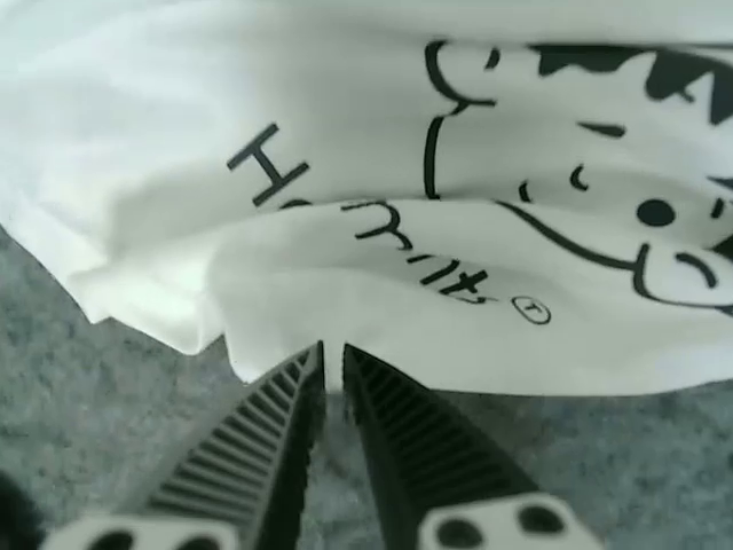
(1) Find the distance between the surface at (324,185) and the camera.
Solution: 6 inches
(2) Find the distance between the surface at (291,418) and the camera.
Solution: 4 inches
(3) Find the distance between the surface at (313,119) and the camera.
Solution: 6 inches
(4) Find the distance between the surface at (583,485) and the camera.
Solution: 8 inches
